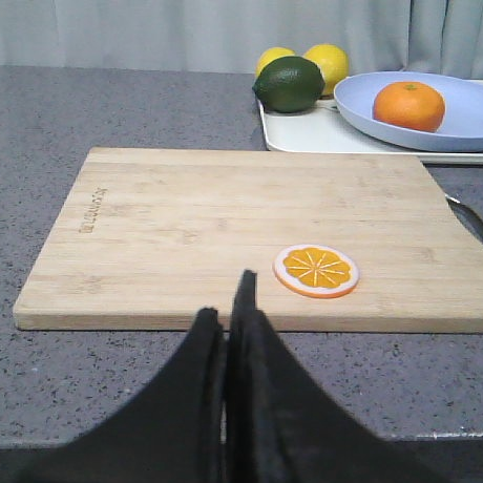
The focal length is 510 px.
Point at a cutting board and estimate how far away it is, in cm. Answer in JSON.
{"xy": [267, 247], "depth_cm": 38.0}
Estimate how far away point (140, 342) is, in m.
0.318
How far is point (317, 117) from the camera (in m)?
0.649
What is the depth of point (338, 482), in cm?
5.8
